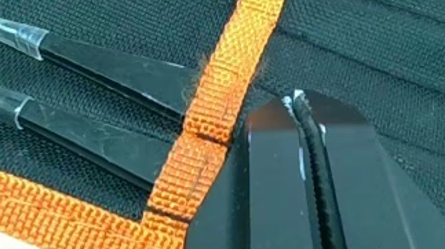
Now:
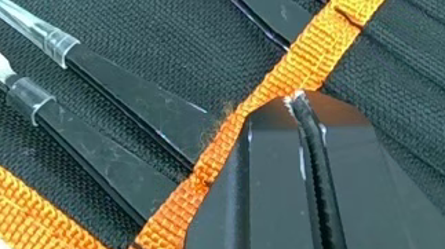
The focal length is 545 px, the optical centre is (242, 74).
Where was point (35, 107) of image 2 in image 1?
[16, 111]
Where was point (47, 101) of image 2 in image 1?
[26, 102]
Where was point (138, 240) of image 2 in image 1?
[150, 202]
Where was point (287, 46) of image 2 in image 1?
[235, 1]
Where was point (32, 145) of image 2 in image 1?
[23, 146]
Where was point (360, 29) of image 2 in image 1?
out of view
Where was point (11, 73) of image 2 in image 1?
out of view
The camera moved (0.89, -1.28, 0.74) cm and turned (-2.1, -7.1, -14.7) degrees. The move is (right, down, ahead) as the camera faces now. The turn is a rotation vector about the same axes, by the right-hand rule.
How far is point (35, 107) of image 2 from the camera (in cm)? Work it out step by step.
Same point in image 1: (16, 111)
Lens distortion: small
Without the rotation = (16, 111) rotated by (2.1, 7.1, 14.7) degrees = (92, 42)
Parallax in y = 42 − 107 = -65 px
Pixels from centre = 42 − 74 = -32 px
Depth = (focal length × move down − pixels from centre × move ahead) / parallax = (545 × (-1.28) − (-32) × 0.74) / (-65) = (-697.6 − (-23.68)) / (-65) = -673.92 / (-65) = 10.4 cm
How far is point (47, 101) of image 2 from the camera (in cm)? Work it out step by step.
Same point in image 1: (26, 102)
Lens distortion: small
Without the rotation = (26, 102) rotated by (2.1, 7.1, 14.7) degrees = (103, 36)
Parallax in y = 36 − 101 = -65 px
Pixels from centre = 36 − 74 = -38 px
Depth = (focal length × move down − pixels from centre × move ahead) / parallax = (545 × (-1.28) − (-38) × 0.74) / (-65) = (-697.6 − (-28.12)) / (-65) = -669.48 / (-65) = 10.3 cm
